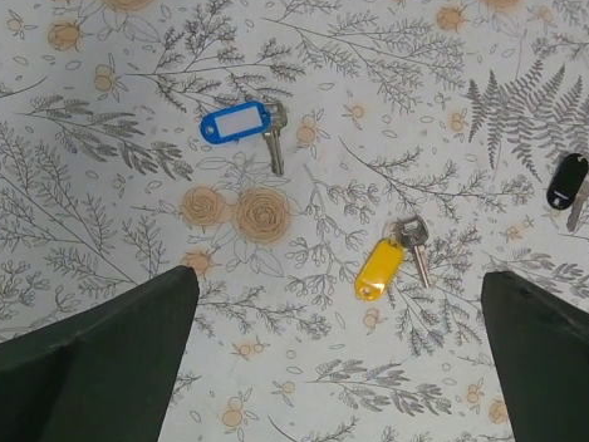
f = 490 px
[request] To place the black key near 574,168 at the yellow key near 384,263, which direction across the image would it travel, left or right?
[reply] Left
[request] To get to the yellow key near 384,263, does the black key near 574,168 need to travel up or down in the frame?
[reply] Down
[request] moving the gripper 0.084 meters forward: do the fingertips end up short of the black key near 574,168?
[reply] Yes
